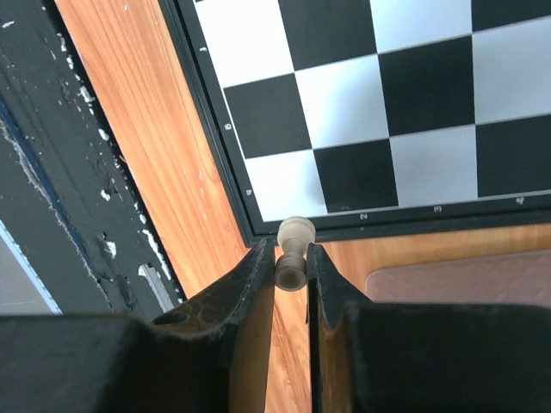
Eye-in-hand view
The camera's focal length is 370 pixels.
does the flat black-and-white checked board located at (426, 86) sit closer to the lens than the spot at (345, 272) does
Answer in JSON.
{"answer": true}

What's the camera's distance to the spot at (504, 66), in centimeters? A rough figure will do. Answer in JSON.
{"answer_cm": 13}

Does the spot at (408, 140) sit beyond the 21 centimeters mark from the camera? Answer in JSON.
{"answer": false}

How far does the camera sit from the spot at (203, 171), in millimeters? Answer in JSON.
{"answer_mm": 220}

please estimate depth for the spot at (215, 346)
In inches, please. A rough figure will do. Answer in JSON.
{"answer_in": 2}

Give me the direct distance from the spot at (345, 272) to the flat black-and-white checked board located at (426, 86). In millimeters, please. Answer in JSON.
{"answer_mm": 123}

